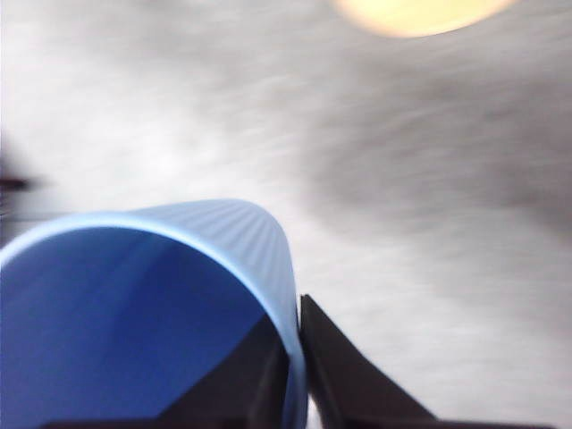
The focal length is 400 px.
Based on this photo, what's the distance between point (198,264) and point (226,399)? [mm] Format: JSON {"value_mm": 127}
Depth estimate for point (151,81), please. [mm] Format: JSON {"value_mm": 371}
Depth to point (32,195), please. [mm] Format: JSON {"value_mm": 546}
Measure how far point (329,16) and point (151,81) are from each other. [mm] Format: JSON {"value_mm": 192}
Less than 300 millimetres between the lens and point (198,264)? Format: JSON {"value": true}
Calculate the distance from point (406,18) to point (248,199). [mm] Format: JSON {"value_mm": 157}
